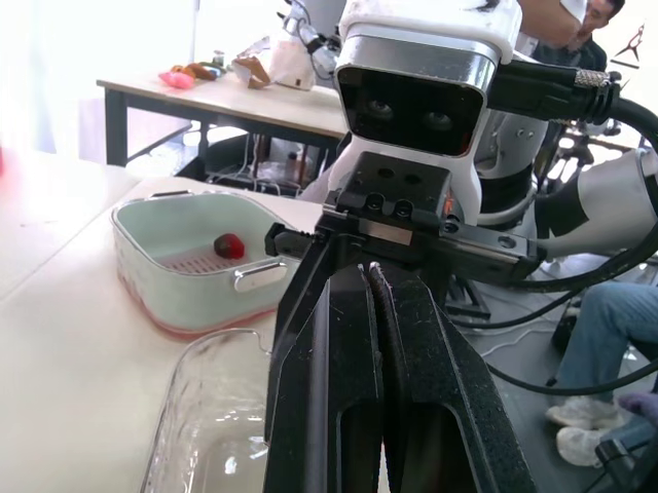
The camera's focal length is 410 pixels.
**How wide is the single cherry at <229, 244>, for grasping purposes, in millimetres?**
approximately 32 mm

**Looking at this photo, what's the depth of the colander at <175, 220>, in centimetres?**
approximately 42.9 cm

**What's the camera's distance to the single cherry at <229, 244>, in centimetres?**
approximately 43.7 cm

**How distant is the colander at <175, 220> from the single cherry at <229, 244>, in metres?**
approximately 0.063 m

